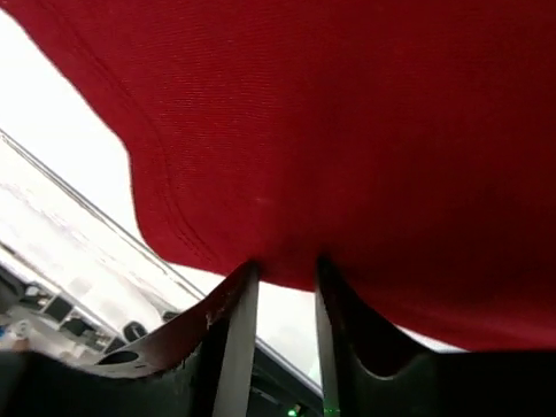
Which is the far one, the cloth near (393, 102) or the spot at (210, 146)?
spot at (210, 146)

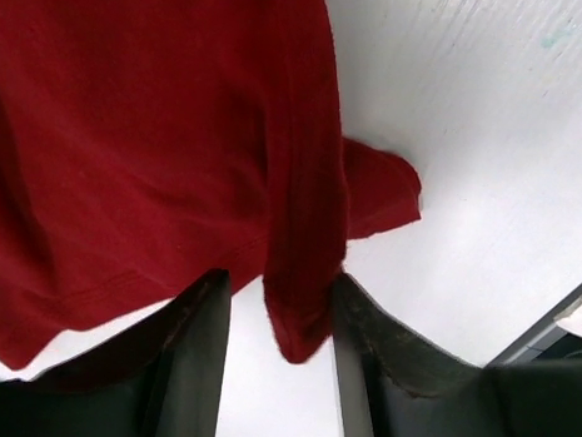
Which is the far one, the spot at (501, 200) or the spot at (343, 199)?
spot at (501, 200)

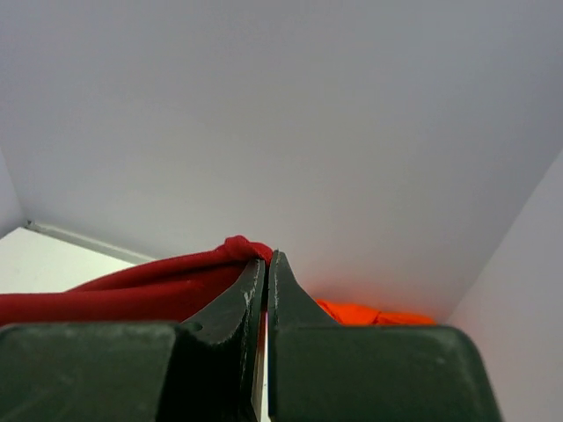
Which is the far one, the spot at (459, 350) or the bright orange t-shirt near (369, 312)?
bright orange t-shirt near (369, 312)

